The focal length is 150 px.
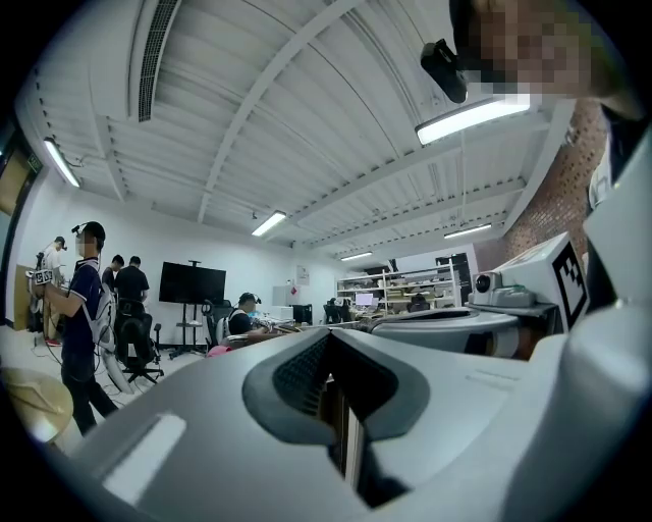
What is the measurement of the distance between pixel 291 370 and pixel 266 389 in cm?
2.4

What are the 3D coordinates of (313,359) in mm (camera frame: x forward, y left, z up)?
(83, 9, -62)

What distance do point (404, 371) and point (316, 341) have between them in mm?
53

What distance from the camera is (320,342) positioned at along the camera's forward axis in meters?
0.09

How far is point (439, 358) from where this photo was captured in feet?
0.19

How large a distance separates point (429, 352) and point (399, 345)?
17 millimetres

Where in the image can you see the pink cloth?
(216, 349)

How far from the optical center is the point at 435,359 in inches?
2.24

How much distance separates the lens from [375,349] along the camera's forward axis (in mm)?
74

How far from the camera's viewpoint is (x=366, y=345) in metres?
0.08

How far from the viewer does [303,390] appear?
0.235ft

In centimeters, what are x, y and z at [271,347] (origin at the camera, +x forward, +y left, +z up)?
(7.5, 3.1, -5.0)

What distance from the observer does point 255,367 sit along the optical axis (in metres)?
0.06

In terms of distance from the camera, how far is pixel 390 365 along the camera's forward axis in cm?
5.9
